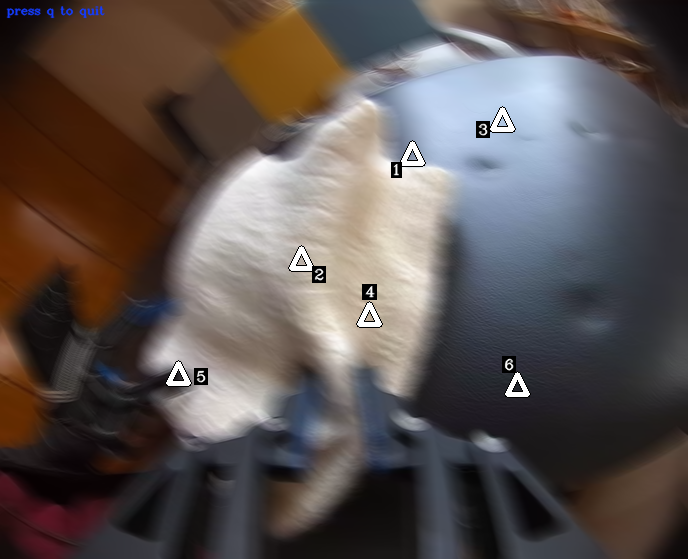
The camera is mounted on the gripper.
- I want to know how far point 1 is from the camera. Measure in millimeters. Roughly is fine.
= 236
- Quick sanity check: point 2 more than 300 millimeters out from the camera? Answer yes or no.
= no
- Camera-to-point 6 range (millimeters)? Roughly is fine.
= 112
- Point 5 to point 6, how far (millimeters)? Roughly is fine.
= 221
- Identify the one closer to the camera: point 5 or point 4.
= point 4
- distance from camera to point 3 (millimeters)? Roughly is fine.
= 193
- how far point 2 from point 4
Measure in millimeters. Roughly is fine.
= 47
